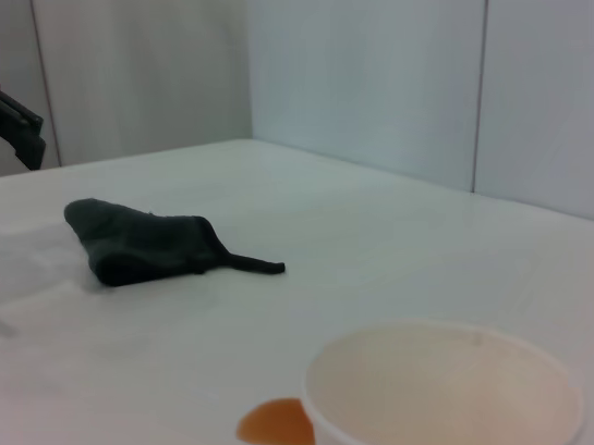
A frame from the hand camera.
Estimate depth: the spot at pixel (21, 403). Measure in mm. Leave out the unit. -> 323
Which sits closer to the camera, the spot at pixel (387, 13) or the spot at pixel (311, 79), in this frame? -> spot at pixel (387, 13)
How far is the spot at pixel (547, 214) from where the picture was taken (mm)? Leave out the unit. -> 562
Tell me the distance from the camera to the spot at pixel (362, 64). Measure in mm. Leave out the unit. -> 709
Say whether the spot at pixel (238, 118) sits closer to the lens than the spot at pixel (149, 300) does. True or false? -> False
